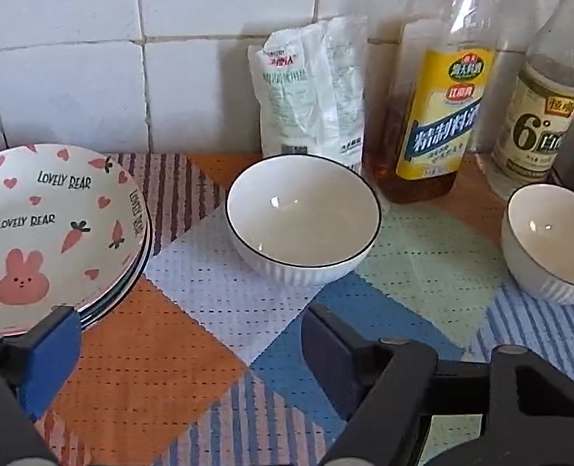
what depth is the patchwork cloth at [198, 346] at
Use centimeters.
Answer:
38
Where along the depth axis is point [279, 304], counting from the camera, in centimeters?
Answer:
41
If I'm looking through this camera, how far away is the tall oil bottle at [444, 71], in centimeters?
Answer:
40
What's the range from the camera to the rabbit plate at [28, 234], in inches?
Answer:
16
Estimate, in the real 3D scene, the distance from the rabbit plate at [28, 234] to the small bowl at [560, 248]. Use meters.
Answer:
0.46
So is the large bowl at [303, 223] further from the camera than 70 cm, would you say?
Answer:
no
